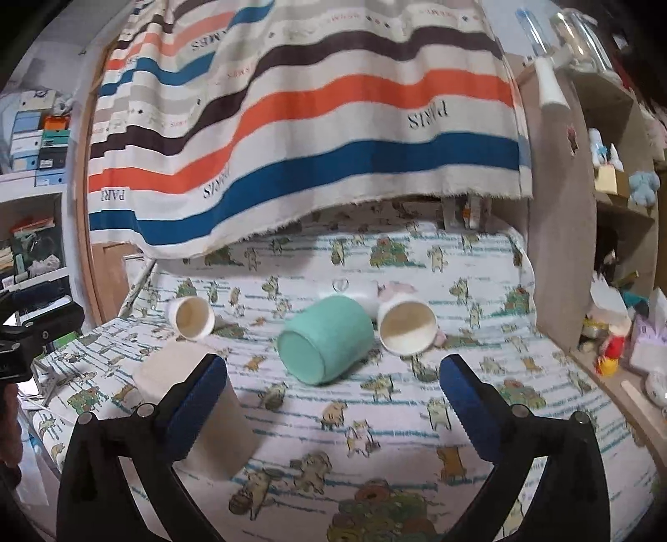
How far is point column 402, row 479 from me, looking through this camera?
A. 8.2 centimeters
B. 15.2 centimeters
B

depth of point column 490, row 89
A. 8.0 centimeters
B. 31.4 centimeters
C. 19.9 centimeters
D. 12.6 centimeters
B

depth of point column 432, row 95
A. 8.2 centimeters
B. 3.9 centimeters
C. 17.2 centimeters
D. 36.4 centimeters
D

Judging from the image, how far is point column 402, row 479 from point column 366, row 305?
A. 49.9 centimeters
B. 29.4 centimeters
B

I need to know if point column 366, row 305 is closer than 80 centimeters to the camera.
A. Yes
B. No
A

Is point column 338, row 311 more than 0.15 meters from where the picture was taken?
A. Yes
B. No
A

